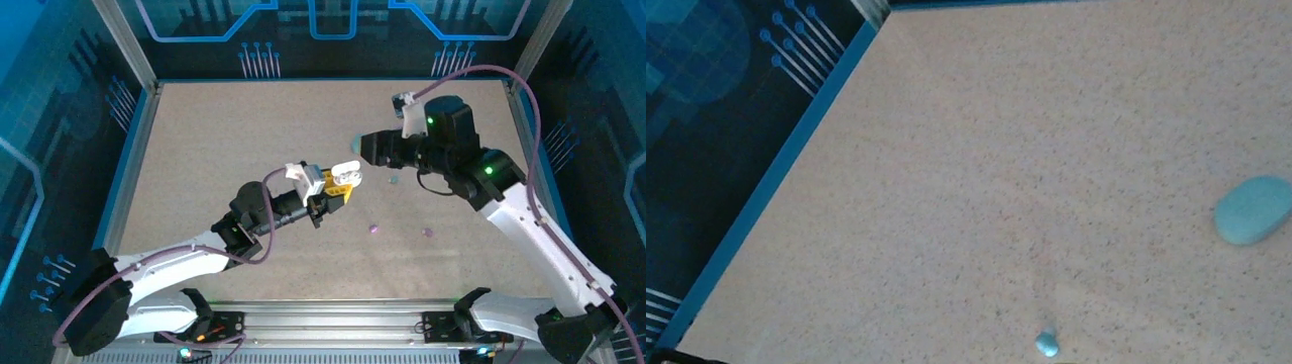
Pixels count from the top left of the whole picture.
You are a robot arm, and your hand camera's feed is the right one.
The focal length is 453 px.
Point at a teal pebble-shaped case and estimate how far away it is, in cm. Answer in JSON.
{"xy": [1253, 210], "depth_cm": 35.2}
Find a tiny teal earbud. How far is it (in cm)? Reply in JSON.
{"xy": [1047, 342], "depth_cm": 39.8}
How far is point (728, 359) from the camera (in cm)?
61.5
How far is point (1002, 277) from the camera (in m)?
0.464
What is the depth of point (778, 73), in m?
0.782
